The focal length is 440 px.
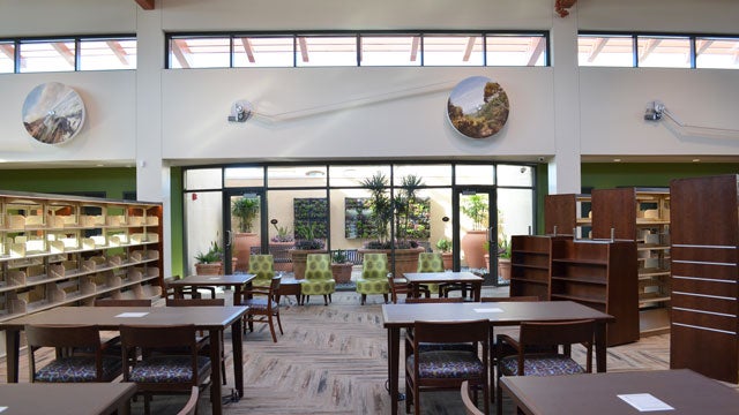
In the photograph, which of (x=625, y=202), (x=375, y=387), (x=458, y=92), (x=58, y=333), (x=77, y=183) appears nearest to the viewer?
(x=58, y=333)

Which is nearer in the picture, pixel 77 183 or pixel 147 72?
pixel 147 72

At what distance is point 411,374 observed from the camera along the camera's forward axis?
3201 mm

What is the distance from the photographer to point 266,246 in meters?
9.26

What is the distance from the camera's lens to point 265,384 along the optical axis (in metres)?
4.17

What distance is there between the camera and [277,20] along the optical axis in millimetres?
8594

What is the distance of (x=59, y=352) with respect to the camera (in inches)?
141

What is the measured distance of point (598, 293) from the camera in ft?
18.0

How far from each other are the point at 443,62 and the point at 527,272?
14.5 ft

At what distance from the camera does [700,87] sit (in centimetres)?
866

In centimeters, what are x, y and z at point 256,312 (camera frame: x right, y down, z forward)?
(-146, 137, 570)

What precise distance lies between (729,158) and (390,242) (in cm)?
756

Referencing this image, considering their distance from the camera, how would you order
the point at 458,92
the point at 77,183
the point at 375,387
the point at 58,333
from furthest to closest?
the point at 77,183, the point at 458,92, the point at 375,387, the point at 58,333

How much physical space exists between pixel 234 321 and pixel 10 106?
8.28 m

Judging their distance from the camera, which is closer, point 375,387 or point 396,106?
point 375,387

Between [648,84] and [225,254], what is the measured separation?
30.3ft

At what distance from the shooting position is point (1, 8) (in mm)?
8672

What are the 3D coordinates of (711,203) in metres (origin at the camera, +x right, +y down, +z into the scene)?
(3.27, -0.04, 4.19)

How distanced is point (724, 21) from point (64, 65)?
13278 millimetres

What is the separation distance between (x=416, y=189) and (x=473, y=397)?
20.1 ft

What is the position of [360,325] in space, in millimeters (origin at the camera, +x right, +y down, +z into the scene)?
(-126, 1728, 6402)

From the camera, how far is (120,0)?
862cm
